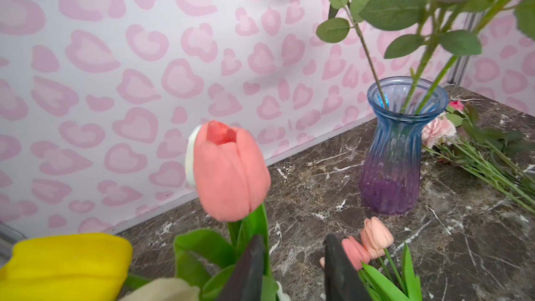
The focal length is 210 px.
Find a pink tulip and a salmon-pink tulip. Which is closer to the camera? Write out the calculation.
Pink tulip: at (357, 254), depth ≈ 32.1 cm
Salmon-pink tulip: at (225, 167), depth ≈ 8.9 cm
Depths: 8.9 < 32.1
Answer: salmon-pink tulip
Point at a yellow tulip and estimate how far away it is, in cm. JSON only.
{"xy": [62, 274], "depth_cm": 8.5}
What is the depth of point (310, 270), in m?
0.35
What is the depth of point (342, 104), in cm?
59.3
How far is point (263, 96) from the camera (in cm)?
48.4
